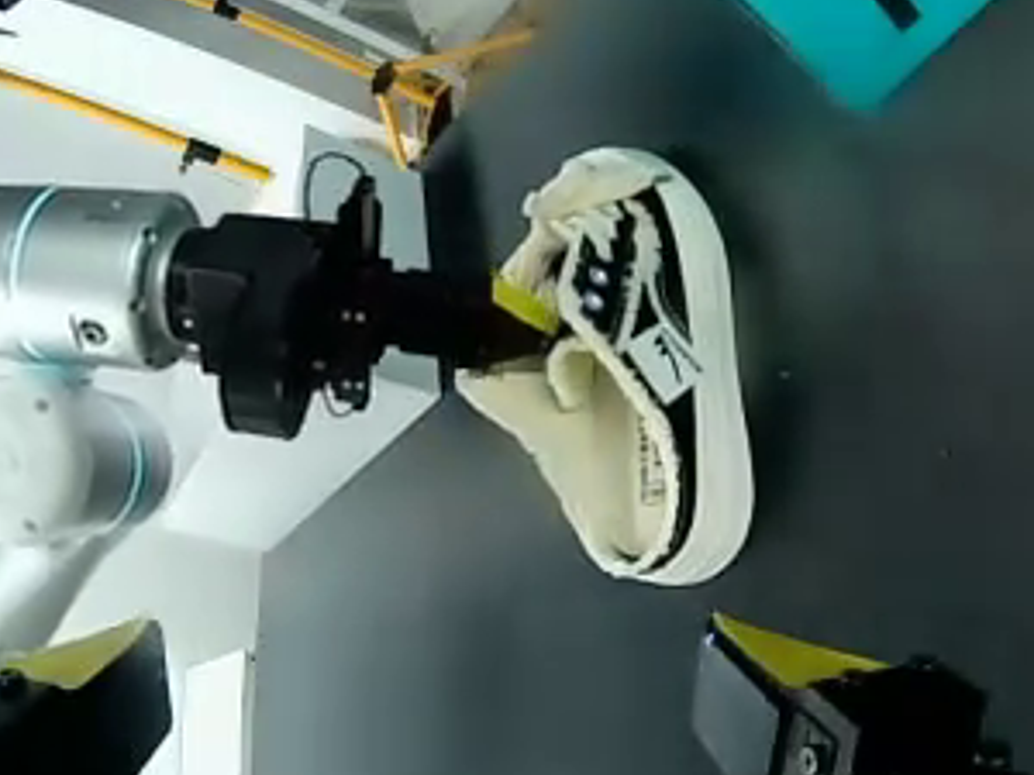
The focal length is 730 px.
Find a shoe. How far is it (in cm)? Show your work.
Location: (629, 211)
Edges: (460, 388), (734, 357)
Span in the image = sqrt((734 - 460)^2 + (388 - 357)^2) = 276 px
Physical span: about 14.0 cm
Distance from the camera = focal length * physical span / span in the image = 730 * 14.0 / 276 = 37.0 cm
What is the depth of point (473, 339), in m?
0.353
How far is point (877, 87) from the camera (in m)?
0.288
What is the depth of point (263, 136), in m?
2.224
